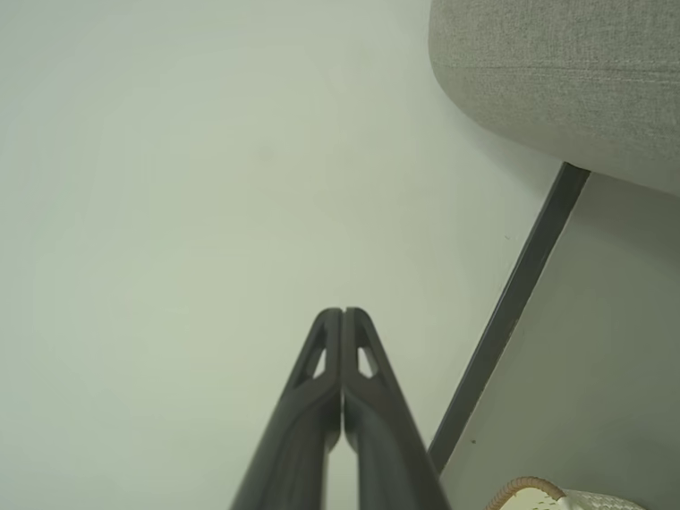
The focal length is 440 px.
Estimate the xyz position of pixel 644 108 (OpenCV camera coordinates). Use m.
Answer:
(0.146, -0.071, 0.210)

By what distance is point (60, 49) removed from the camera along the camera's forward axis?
18.40 inches

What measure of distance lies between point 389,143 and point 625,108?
0.359 metres

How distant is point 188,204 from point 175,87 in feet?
0.419

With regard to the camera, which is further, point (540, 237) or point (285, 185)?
point (540, 237)

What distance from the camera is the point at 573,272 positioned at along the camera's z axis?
615 millimetres

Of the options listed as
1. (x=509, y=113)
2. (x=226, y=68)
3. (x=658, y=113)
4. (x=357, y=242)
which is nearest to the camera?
(x=658, y=113)

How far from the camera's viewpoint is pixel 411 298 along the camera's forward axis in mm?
653

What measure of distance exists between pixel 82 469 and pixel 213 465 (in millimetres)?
194

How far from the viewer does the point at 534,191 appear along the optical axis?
628 millimetres

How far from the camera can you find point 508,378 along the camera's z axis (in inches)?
26.91

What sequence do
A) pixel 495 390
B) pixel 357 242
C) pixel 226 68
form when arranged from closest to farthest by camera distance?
pixel 226 68 → pixel 357 242 → pixel 495 390

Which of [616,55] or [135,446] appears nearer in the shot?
[616,55]

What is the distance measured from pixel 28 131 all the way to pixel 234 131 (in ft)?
0.697

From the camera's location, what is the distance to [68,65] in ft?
1.553

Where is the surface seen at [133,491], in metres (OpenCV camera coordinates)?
(-0.340, 0.388, 0.684)

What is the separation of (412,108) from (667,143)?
1.215 feet

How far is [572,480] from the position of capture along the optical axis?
1.722 ft

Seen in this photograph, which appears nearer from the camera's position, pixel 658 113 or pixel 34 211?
pixel 658 113

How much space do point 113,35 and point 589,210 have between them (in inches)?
24.33

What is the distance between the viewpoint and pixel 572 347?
22.92 inches

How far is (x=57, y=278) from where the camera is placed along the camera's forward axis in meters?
0.546

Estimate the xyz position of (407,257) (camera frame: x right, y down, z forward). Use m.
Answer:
(0.096, 0.003, 0.627)
